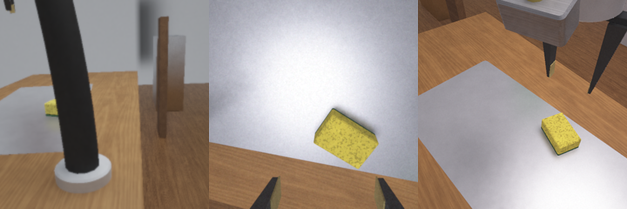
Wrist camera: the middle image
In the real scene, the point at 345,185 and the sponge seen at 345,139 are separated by 12.6 cm, point to point.
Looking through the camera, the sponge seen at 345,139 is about 39.0 cm away.
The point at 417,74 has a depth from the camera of 38.5 cm.
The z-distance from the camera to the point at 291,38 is 38.3 cm.
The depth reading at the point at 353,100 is 40.7 cm.
